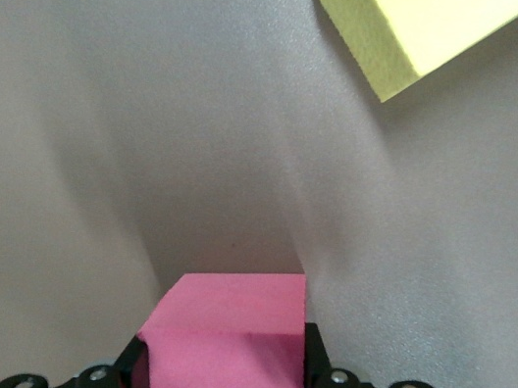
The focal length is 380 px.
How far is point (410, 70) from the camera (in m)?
0.108
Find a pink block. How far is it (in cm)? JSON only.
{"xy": [224, 334], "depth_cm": 12.4}
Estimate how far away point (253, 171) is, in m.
0.178
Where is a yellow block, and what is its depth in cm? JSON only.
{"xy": [404, 21], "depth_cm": 10.3}
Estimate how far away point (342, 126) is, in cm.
16.7
